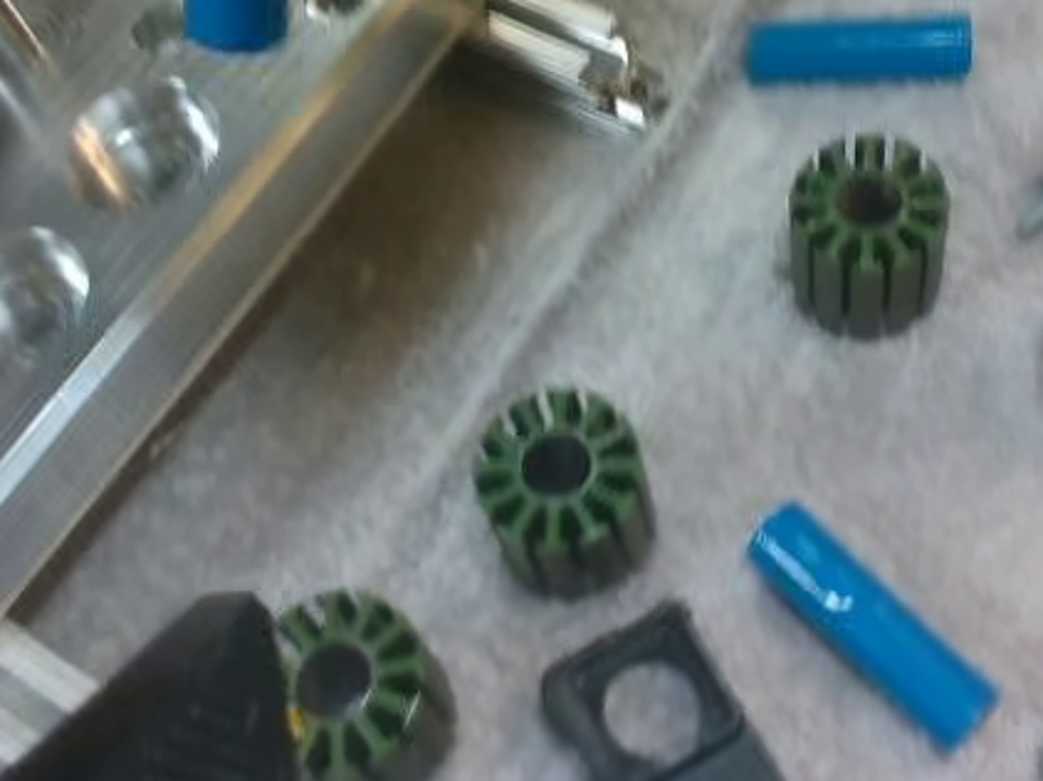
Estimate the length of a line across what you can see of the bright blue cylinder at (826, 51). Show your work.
True size ≈ 6.4 cm
Opposite edges: (746, 55), (971, 45)
Apparent size = √((971 - 746)² + (55 - 45)²) = 225 px
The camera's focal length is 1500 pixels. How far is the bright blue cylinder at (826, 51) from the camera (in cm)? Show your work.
Distance from the camera = focal length × true size / apparent size = 1500 × 6.4 / 225 = 42.7 cm
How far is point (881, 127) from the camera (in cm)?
43.7
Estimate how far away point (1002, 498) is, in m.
0.38
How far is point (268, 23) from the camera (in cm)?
25.1
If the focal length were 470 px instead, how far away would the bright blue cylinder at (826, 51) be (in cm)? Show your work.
Distance from the camera = focal length × true size / apparent size = 470 × 6.4 / 225 = 13.4 cm
